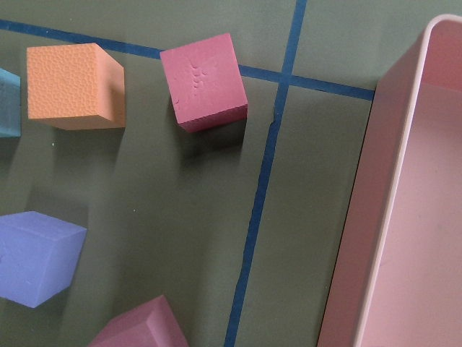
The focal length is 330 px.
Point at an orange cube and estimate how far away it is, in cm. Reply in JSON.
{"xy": [76, 84], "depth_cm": 27.4}
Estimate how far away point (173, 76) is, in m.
0.273
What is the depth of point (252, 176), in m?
0.326
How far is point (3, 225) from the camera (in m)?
0.275
